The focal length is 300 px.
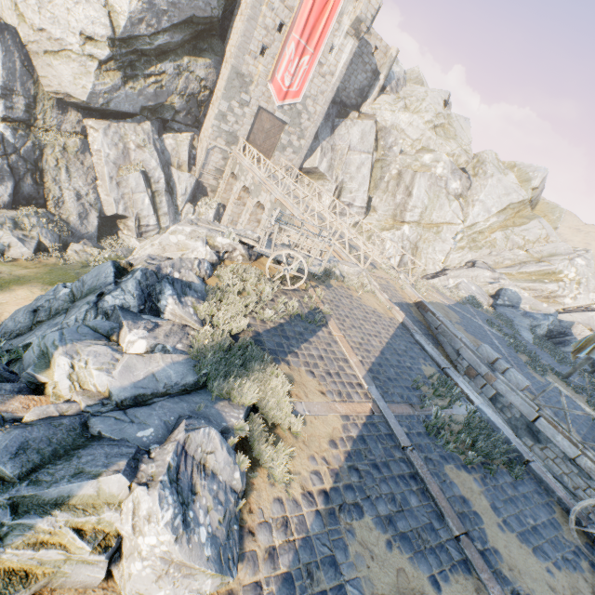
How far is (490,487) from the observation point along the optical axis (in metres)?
6.02

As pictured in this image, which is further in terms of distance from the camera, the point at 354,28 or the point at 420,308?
the point at 354,28

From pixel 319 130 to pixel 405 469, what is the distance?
3112 cm

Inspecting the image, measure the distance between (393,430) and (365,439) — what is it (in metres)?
0.82

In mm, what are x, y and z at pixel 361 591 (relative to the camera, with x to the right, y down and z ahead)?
(736, 3402, 3439)

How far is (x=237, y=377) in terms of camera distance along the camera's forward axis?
471 cm

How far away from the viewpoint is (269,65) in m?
22.7

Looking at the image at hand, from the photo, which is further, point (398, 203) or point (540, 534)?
point (398, 203)

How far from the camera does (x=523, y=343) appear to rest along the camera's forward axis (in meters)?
18.0

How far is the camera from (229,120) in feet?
78.1

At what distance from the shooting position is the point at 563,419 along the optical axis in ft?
36.7

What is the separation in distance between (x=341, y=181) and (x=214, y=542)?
3212cm

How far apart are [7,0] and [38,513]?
26.9 m

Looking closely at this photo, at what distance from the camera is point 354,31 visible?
937 inches

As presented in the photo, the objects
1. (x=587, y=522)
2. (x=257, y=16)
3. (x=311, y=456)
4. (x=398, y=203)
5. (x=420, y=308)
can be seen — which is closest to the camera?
(x=311, y=456)

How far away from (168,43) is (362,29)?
15033 millimetres

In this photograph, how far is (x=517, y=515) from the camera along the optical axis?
18.8ft

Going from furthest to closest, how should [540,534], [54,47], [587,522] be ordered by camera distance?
[54,47] > [587,522] > [540,534]

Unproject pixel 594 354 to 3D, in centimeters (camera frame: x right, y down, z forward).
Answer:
(1285, 247, 1288)

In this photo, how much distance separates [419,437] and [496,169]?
112ft

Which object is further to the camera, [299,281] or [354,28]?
[354,28]

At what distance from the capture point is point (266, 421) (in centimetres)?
472

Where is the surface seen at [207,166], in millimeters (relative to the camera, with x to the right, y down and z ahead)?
(-7610, -11079, 25234)
